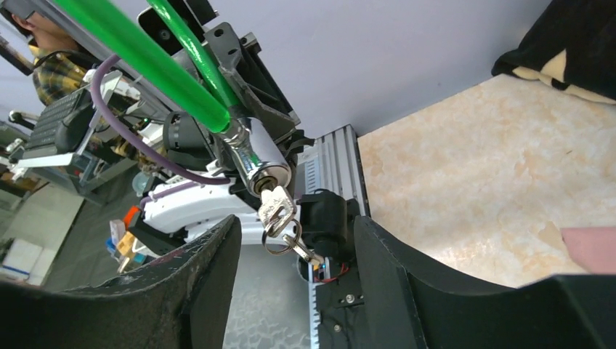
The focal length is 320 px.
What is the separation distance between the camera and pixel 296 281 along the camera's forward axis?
23.25 inches

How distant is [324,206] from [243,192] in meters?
0.14

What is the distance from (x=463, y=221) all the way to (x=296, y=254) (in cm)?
31.1

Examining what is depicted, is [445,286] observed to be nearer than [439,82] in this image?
Yes

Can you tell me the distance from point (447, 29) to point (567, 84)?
0.709 ft

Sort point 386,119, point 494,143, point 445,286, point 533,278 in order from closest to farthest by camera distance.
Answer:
point 445,286 < point 533,278 < point 494,143 < point 386,119

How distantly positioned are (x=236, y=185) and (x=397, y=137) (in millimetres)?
396

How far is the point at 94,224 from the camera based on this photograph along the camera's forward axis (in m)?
3.09

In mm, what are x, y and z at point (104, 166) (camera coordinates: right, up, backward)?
(-2014, 97, -3074)

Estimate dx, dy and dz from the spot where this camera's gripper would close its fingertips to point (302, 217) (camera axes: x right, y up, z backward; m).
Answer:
(-0.005, -0.040, -0.323)

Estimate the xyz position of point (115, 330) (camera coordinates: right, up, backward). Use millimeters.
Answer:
(-32, -25, -51)

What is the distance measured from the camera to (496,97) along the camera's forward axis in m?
0.57

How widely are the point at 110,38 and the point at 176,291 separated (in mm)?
81

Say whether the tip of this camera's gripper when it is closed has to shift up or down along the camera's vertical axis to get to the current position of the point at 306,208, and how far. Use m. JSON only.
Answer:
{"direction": "down", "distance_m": 0.027}

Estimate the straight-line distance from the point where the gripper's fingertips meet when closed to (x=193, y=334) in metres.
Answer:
0.07

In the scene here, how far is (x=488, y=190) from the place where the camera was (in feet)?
1.61

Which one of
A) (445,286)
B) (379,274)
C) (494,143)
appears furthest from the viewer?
(494,143)

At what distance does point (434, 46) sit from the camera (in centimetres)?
60.3

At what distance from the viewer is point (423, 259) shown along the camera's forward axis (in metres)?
0.09

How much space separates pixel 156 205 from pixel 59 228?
3.77 meters

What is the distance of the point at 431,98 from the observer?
0.70m

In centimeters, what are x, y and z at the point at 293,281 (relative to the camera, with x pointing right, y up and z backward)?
(-2.7, -19.8, -59.3)

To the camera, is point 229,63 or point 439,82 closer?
point 229,63

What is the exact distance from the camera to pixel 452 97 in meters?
0.63

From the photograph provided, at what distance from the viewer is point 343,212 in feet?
1.57

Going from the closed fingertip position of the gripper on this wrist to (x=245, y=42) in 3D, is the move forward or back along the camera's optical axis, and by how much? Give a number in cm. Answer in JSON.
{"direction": "forward", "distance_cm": 9.6}

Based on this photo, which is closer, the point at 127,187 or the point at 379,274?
the point at 379,274
